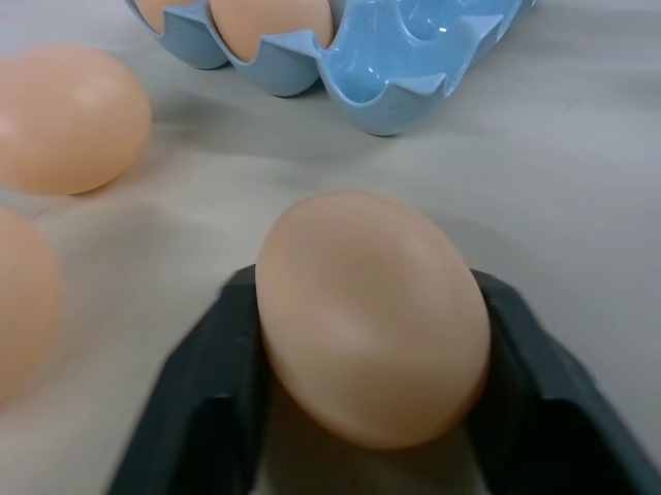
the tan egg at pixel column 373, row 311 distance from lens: 2.6in
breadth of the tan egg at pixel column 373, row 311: 1.5in
